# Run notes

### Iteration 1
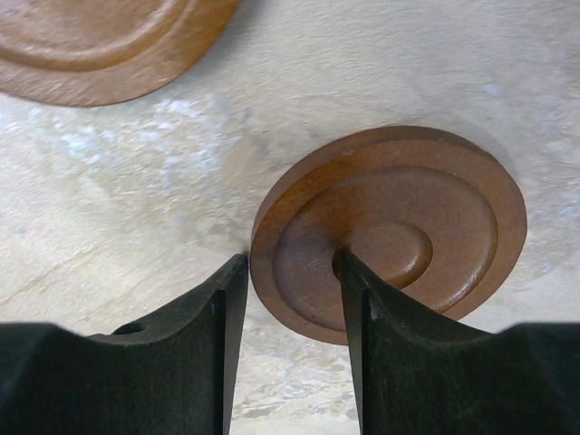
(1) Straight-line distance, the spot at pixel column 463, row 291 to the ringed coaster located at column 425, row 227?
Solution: 4.3 cm
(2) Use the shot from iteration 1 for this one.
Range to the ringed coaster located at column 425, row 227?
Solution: 13.8 cm
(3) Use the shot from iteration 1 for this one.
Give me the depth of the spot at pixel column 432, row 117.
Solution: 11.8 cm

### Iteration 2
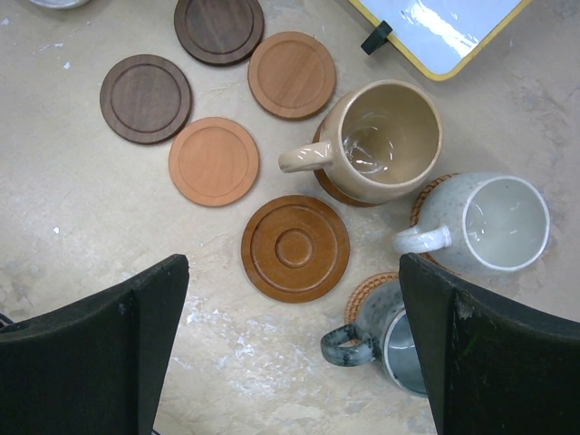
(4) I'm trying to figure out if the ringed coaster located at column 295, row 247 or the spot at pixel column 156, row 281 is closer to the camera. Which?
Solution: The spot at pixel column 156, row 281

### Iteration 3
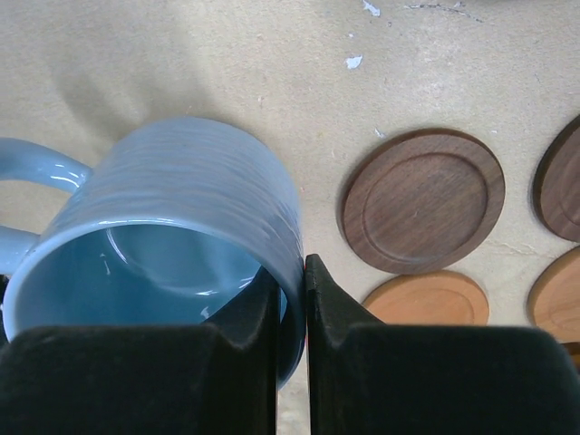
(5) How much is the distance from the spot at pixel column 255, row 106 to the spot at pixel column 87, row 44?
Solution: 7.8 cm
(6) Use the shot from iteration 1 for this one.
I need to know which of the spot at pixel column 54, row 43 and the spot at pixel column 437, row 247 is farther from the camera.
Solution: The spot at pixel column 437, row 247
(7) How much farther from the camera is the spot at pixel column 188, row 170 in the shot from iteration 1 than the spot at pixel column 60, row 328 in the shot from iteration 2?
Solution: 5.3 cm
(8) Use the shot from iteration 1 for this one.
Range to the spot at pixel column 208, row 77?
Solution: 10.8 cm
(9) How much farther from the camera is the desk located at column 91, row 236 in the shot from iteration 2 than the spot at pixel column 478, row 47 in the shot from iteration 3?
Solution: 19.6 cm
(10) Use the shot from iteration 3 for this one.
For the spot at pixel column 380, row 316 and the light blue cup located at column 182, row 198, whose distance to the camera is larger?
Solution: The spot at pixel column 380, row 316
